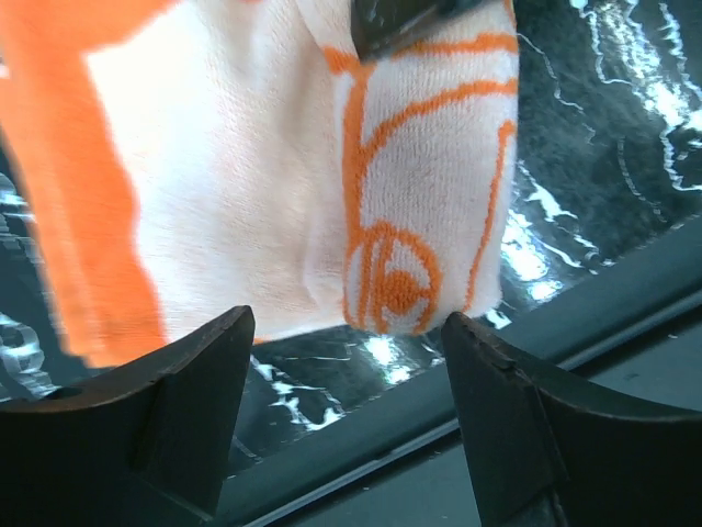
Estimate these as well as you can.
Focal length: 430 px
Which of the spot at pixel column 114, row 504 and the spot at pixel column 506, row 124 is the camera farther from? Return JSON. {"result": "spot at pixel column 506, row 124"}
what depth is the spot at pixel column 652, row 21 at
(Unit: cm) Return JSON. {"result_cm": 16.5}
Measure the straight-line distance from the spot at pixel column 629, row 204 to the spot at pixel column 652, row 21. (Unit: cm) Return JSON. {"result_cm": 7.1}
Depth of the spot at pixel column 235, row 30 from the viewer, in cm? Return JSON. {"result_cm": 16.6}
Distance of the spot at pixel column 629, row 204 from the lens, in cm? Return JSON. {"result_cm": 18.2}
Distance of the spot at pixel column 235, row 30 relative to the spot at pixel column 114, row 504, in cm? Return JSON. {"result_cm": 16.4}
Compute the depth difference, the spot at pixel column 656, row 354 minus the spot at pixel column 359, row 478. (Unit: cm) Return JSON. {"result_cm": -4.2}
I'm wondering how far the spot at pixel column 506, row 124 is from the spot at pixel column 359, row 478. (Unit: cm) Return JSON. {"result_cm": 19.8}
